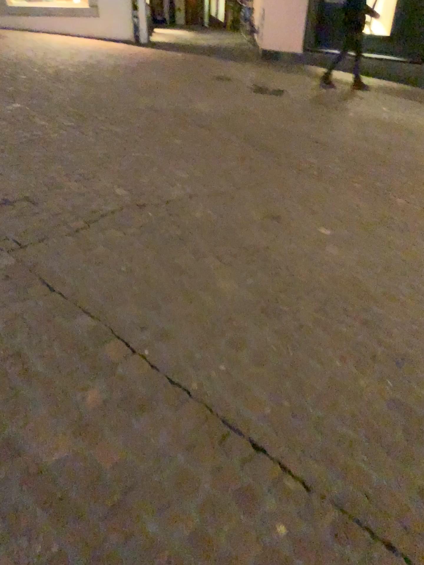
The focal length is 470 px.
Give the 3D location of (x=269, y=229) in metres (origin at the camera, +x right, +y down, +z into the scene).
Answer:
(0.37, -0.30, 2.97)

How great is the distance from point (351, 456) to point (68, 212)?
207 cm

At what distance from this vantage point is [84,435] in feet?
4.82

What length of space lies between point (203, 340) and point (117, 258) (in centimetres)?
73

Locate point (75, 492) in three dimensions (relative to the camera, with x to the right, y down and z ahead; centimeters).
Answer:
(-38, 60, 130)

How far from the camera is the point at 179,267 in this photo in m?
2.41

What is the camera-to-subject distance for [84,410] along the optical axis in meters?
1.55

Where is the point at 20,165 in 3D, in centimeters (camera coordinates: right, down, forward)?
(-137, -79, 336)

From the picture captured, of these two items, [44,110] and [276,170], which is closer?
[276,170]

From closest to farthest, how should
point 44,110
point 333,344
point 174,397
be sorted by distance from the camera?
1. point 174,397
2. point 333,344
3. point 44,110

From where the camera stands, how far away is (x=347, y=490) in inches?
55.9

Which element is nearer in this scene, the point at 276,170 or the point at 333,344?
the point at 333,344

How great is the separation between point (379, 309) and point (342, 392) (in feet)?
2.29

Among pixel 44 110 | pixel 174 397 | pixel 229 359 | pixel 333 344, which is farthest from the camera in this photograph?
pixel 44 110

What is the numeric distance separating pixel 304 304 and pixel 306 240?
74 cm

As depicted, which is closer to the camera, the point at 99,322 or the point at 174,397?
the point at 174,397

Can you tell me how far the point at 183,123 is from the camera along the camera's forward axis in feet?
16.3

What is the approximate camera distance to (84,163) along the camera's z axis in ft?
11.7

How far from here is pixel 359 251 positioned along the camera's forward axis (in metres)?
2.88

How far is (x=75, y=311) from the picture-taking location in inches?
77.7

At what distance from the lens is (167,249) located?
8.39 feet

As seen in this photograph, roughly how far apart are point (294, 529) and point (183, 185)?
2.58m

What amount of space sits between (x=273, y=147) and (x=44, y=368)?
3615 mm
